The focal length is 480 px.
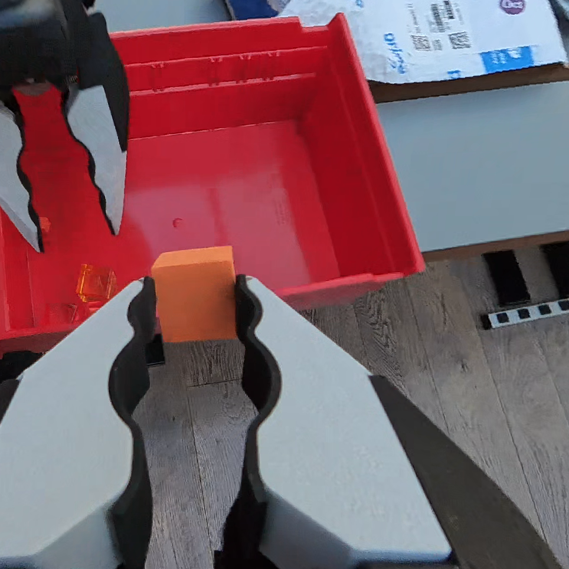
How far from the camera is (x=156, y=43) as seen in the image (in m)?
0.36

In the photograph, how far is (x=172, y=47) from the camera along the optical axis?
0.36 metres

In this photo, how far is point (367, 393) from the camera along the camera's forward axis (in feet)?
0.30

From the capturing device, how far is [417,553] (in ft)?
0.21

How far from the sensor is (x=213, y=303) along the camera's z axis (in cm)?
14.5

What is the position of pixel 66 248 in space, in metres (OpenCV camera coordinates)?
(-0.189, -0.029, 0.380)

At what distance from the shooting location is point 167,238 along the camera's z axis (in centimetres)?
40.4

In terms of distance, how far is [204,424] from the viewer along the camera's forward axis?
117.4cm

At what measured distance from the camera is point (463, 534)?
0.07m

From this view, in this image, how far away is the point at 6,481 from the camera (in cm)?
6.4
